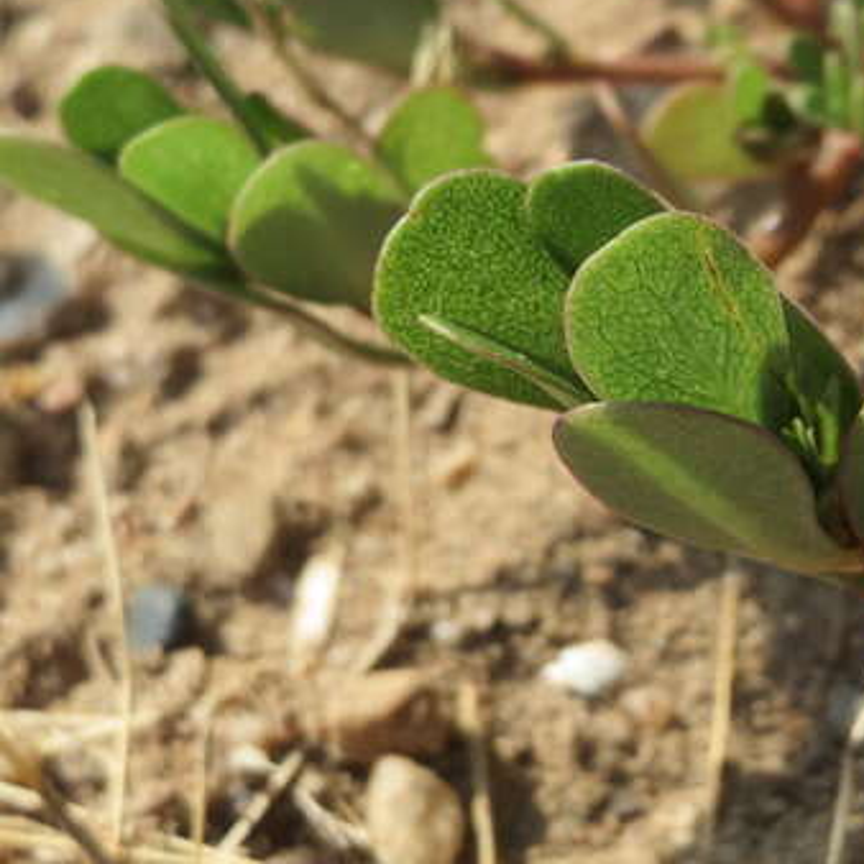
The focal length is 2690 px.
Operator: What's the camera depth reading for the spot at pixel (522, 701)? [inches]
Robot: 6.7 in
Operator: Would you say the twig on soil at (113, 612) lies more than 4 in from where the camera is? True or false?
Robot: true
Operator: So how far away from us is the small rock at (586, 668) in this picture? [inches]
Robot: 6.7 in
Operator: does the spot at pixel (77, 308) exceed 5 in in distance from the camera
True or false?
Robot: true
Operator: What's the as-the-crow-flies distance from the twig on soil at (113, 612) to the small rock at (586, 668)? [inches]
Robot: 1.3 in
